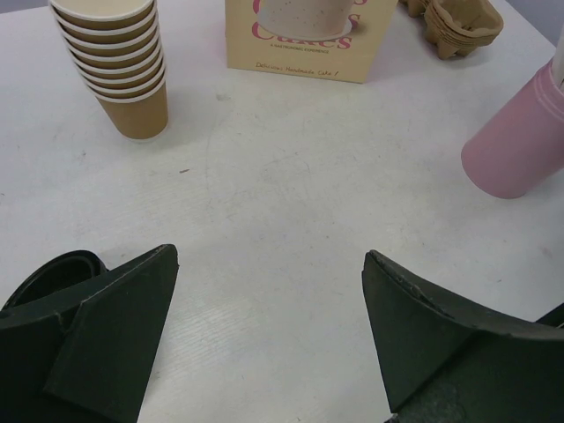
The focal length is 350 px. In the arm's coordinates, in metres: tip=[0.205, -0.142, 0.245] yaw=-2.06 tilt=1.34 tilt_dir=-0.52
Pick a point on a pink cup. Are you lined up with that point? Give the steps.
Pink cup: at (515, 152)
Spot straight below the gripper: (247, 331)
Gap right in the image ≈ 0.304 m
Gap up in the image ≈ 0.203 m
Image right, in the arm's axes = (cos(yaw), sin(yaw)) = (cos(-2.06), sin(-2.06)) = (-0.470, -0.883)
Image up, in the arm's axes = (-sin(yaw), cos(yaw)) = (0.883, -0.470)
Move = gap right · image right + gap up · image up = 0.304 · (-0.470, -0.883) + 0.203 · (0.883, -0.470) = (0.036, -0.364) m
New position = tip + move = (0.205, -0.142) + (0.036, -0.364) = (0.241, -0.506) m
Distance to move = √(0.036² + (-0.364)²) = 0.366 m
Lined up (within 0.02 m)? 0.366 ≥ 0.02, so no
